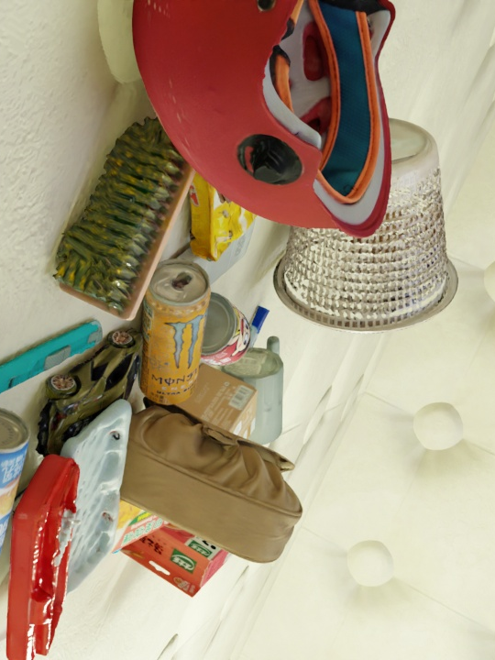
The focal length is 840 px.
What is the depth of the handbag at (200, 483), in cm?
81.8
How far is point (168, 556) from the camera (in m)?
1.03
